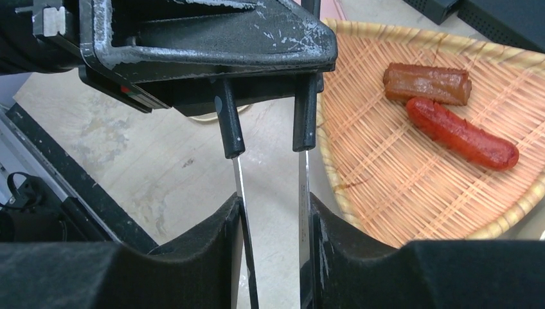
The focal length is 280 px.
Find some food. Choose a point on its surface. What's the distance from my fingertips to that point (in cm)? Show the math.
Where the fingertips would meet: at (274, 207), depth ≈ 14.8 cm
Food: at (487, 150), depth ≈ 22.0 cm
Ahead = object depth − fingertip depth = 22.0 − 14.8 = 7.2 cm
Right of the fingertips ≈ 16.9 cm
Down from the fingertips ≈ -3.2 cm
Total distance = √(ahead² + right² + down²) = √(7.2² + 16.9² + (-3.2)²) = 18.6 cm
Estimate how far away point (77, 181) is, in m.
0.364
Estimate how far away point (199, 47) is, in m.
0.104
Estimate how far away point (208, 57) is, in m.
0.096
